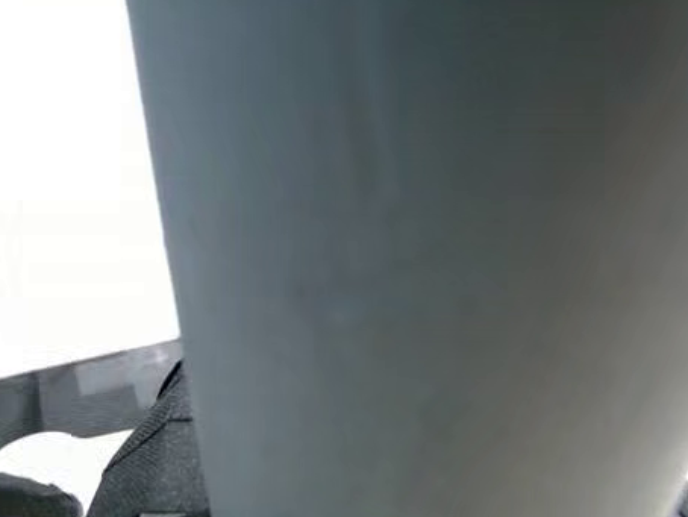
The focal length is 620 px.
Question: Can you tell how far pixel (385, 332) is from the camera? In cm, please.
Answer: ~5.7 cm.

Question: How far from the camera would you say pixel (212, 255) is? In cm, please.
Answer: ~6.6 cm.

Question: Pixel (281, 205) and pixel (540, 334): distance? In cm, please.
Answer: ~2.8 cm.

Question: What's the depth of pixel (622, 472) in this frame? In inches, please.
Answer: ~2.9 in.

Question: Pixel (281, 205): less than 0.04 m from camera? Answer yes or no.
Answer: No.

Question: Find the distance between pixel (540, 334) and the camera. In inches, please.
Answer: ~2.4 in.

